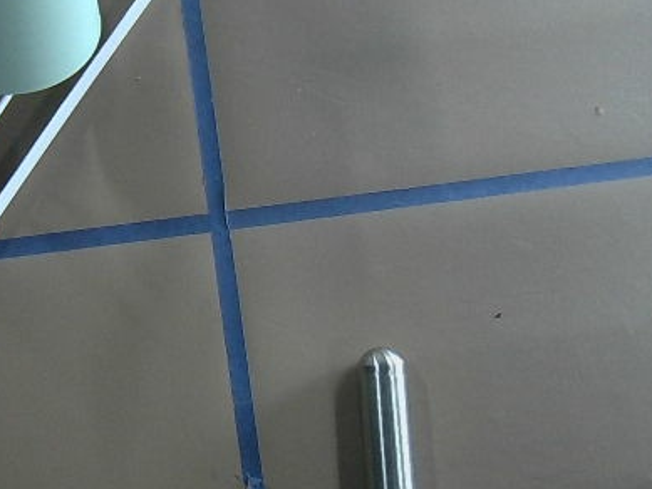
the point at (381, 79) camera distance ... 16.2 in
farther one between the point at (466, 144) and the point at (61, 51) ... The point at (466, 144)
the point at (103, 114) depth ... 15.5 in
depth reading for the point at (208, 69) ... 15.8 in
the point at (61, 51) to the point at (208, 69) dist ... 4.6 in
camera-to-point at (201, 59) distance ... 15.8 in
the point at (587, 225) depth estimate ... 16.3 in
